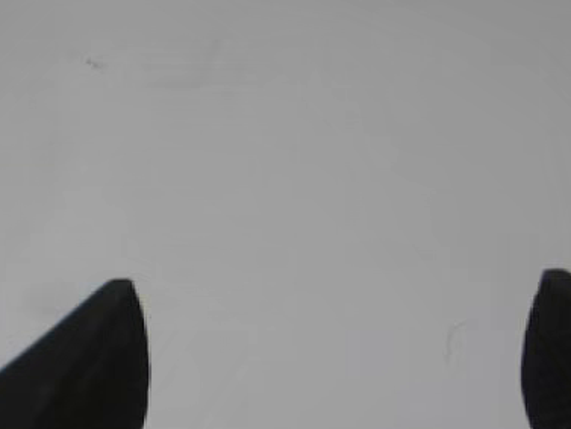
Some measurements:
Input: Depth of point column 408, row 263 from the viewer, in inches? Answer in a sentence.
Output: Point column 408, row 263 has a depth from the camera of 14.6 in.
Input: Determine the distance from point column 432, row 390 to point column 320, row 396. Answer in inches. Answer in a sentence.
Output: In the real scene, point column 432, row 390 and point column 320, row 396 are separated by 2.0 in, point to point.
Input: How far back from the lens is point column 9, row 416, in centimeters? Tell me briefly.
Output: The depth of point column 9, row 416 is 8.3 cm.
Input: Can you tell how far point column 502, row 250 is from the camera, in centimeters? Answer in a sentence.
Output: Looking through the camera, point column 502, row 250 is about 37.5 cm away.
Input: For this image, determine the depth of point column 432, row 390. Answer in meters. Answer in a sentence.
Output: Along the camera's viewing axis, point column 432, row 390 is 0.333 m out.
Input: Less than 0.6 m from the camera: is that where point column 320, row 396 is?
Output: yes
